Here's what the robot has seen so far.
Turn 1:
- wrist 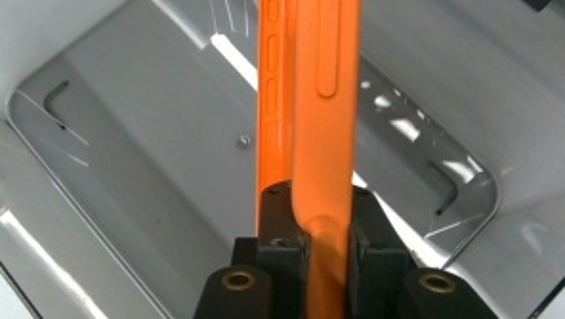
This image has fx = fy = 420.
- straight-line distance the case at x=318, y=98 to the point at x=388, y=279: 34 mm.
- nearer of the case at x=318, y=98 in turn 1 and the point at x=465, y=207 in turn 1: The case at x=318, y=98 in turn 1.
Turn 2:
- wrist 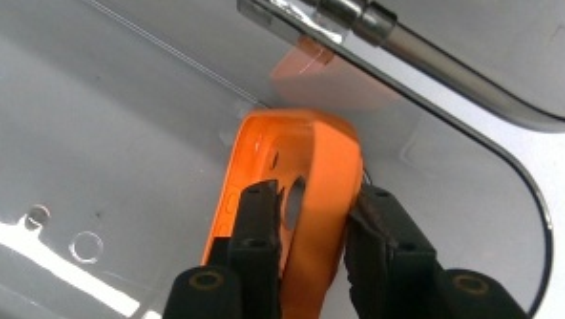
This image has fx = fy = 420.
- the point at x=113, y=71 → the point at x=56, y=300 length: 92 mm.
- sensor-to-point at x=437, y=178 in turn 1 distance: 211 mm.
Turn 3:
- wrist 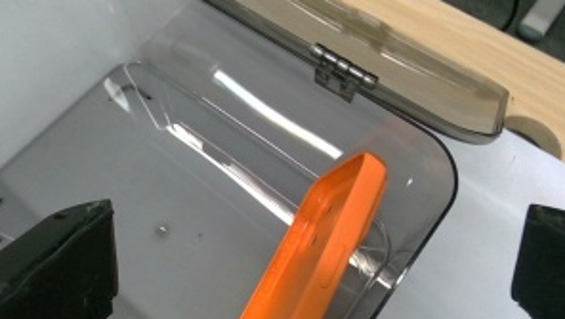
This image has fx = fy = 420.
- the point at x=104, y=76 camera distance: 292 mm.
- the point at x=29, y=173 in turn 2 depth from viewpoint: 155 mm.
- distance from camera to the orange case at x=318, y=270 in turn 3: 157 mm.
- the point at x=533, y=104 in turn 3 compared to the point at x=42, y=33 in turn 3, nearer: The point at x=42, y=33 in turn 3.
